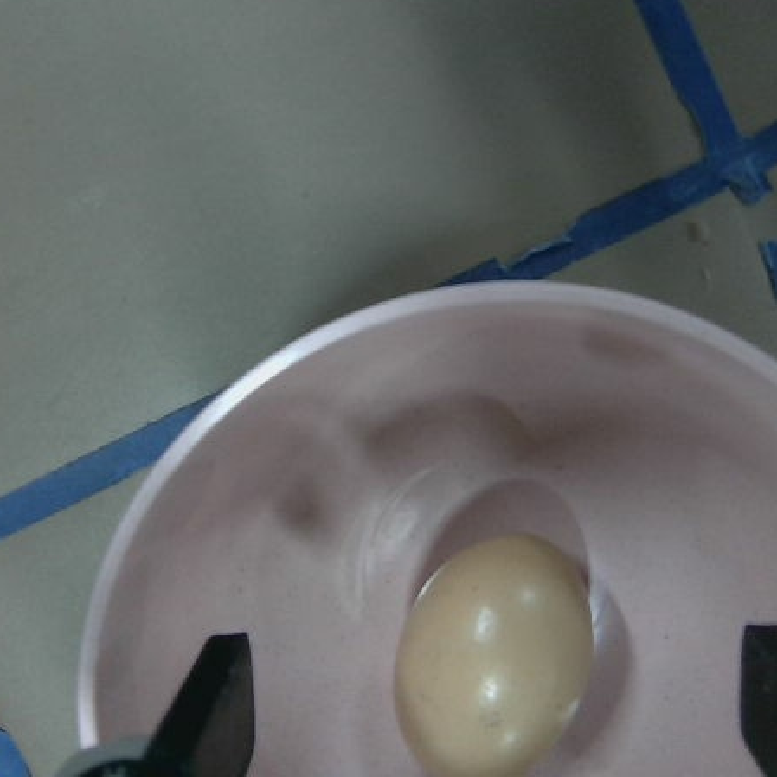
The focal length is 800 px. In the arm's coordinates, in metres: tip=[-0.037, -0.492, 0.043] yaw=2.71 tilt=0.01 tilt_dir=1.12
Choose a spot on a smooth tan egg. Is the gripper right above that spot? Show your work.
Smooth tan egg: pixel (494, 641)
Going straight down, the gripper lands at: (487, 629)
Gap right in the picture ≈ 0.001 m
Gap up in the picture ≈ -0.003 m
Picture right, in the arm's axes = (cos(yaw), sin(yaw)) = (cos(2.71), sin(2.71)) = (-0.908, 0.418)
Picture up, in the arm's axes = (-sin(yaw), cos(yaw)) = (-0.418, -0.908)
Move = gap right × picture right + gap up × picture up = 0.001 × (-0.908, 0.418) + (-0.003) × (-0.418, -0.908) = (0.000, 0.003) m
New position = tip + move = (-0.037, -0.492) + (0.000, 0.003) = (-0.037, -0.489) m
Length of the move = √(0.000² + 0.003²) = 0.003 m
Lined up (within 0.02 m)? 0.003 < 0.02, so yes
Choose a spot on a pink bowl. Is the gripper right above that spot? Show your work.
Pink bowl: pixel (270, 449)
Going straight down, the gripper lands at: (487, 629)
Gap right in the picture ≈ -0.044 m
Gap up in the picture ≈ 0.040 m
Picture right, in the arm's axes = (cos(yaw), sin(yaw)) = (cos(2.71), sin(2.71)) = (-0.908, 0.418)
Picture up, in the arm's axes = (-sin(yaw), cos(yaw)) = (-0.418, -0.908)
Move = gap right × picture right + gap up × picture up = -0.044 × (-0.908, 0.418) + 0.040 × (-0.418, -0.908) = (0.023, -0.055) m
New position = tip + move = (-0.037, -0.492) + (0.023, -0.055) = (-0.014, -0.547) m
Length of the move = √(0.023² + (-0.055)²) = 0.060 m
Lined up (within 0.02 m)? 0.060 ≥ 0.02, so no
